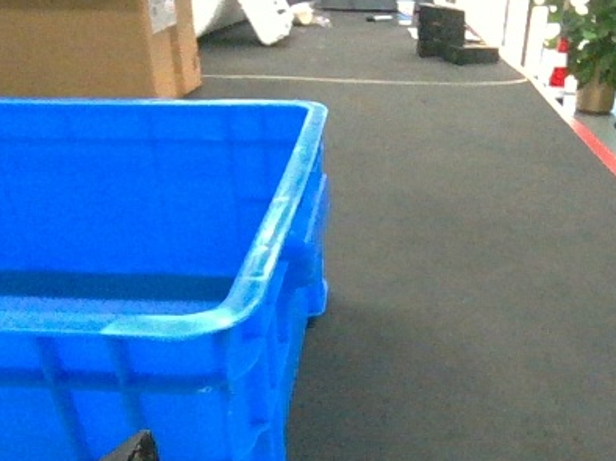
the box seen at column 44, row 393 offset from fingertips along pointing direction: 12.0 cm.
the box seen at column 44, row 393 L/R of the jaws: Left.
